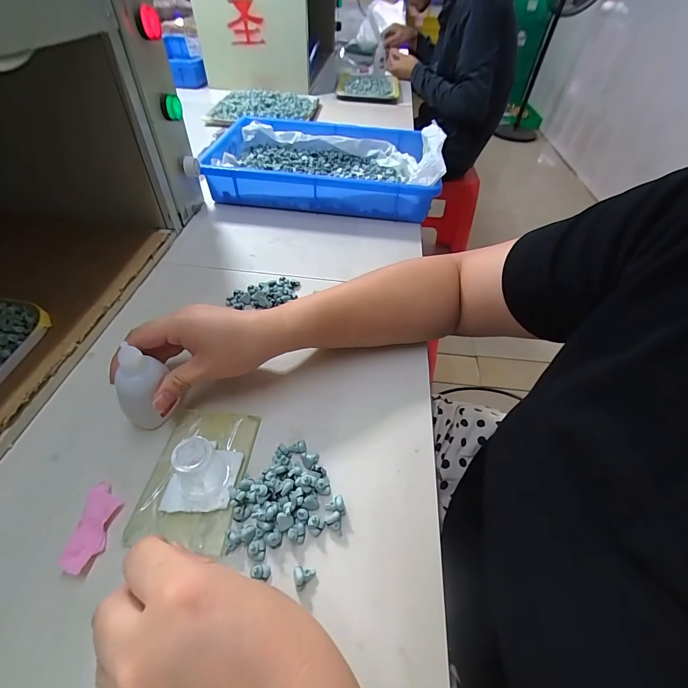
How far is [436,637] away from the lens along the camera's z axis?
0.699 feet

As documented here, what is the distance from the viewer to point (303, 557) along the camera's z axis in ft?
0.781

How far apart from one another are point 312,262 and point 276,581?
356mm

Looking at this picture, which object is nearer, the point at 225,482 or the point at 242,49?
the point at 225,482

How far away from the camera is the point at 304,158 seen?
66.7cm

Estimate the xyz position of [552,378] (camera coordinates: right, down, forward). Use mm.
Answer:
(164, 27, 272)

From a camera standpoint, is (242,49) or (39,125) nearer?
(39,125)

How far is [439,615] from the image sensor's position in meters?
0.221

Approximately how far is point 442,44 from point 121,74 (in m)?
1.146

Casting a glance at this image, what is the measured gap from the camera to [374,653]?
0.206m

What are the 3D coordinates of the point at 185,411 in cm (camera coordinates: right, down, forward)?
(-14.0, 5.9, 30.6)

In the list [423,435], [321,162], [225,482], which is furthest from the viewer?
[321,162]

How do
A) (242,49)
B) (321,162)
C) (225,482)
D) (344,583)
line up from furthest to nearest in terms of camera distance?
(242,49) → (321,162) → (225,482) → (344,583)

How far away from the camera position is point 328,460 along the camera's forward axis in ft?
0.927

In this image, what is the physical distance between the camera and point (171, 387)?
0.275 metres

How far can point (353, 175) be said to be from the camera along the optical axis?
0.657 metres

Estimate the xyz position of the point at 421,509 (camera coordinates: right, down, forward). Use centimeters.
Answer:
(5.9, 12.5, 26.1)

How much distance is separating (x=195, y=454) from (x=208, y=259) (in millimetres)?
295

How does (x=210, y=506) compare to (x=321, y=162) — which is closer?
(x=210, y=506)

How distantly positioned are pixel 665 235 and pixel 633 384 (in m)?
0.086

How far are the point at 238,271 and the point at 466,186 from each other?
4.030 feet

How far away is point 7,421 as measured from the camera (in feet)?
0.907

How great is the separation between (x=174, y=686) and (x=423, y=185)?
1.772 feet
